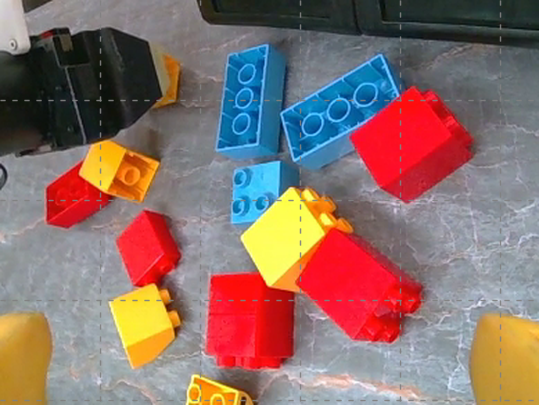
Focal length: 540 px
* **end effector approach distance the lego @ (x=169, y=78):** 0.267 meters.
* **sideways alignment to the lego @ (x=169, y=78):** Left 0.060 meters.
